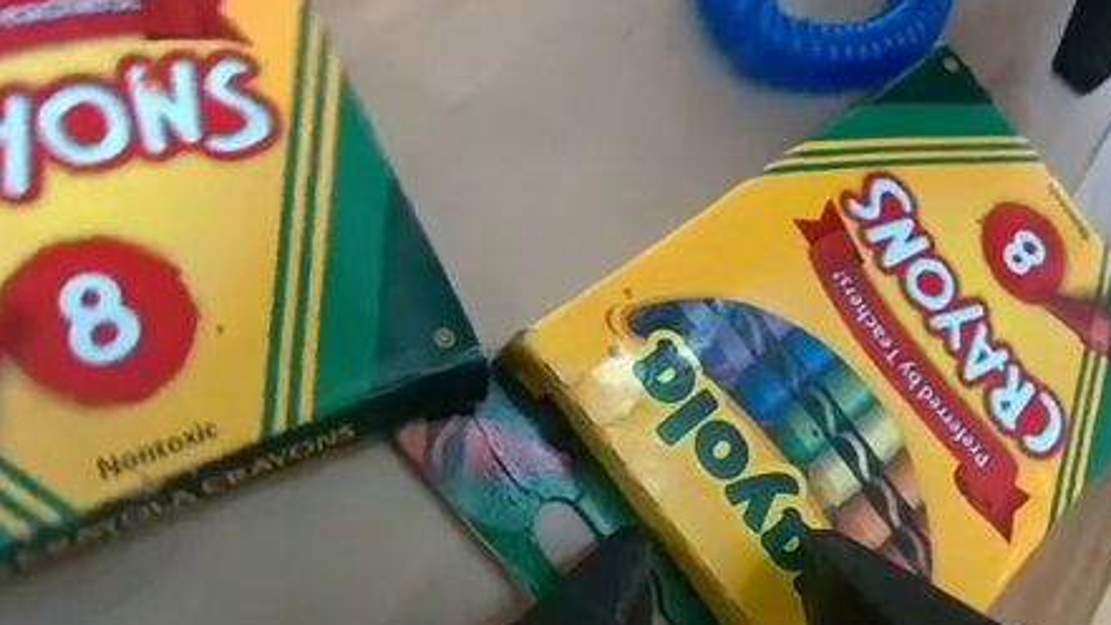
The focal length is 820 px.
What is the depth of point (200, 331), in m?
0.09
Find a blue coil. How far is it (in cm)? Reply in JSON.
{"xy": [802, 54], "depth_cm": 12.6}
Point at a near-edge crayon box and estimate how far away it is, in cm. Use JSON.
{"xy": [875, 361], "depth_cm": 10.9}
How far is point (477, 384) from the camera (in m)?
0.10
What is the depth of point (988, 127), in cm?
12.5
